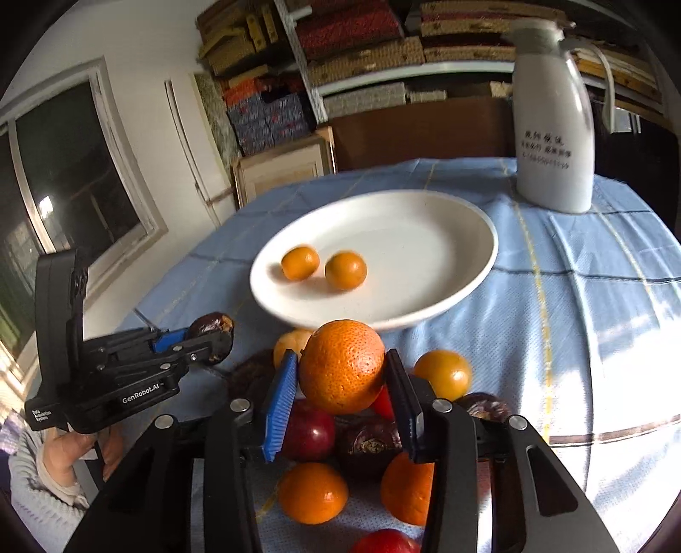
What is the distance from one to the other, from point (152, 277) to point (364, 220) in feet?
3.92

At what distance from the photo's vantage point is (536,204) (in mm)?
298

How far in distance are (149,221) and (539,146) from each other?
1.54 meters

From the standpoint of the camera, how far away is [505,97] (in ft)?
2.33

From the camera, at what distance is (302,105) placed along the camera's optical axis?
43.57 inches

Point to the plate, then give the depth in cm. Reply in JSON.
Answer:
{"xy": [447, 272], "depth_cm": 23.2}

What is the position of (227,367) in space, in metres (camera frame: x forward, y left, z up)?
(0.224, 0.109, -0.073)

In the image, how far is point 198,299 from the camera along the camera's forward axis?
0.34 metres

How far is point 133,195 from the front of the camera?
0.96m

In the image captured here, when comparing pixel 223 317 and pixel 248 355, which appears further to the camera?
pixel 248 355

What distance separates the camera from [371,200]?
35.4cm

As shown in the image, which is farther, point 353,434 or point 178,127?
point 178,127

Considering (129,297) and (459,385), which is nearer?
(459,385)

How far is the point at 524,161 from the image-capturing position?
0.28 meters

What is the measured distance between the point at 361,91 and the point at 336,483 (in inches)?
51.78

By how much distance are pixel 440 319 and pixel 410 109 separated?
42.37 inches

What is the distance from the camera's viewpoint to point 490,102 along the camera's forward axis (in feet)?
2.40

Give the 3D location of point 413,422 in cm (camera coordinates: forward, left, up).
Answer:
(7.1, -2.1, -4.0)
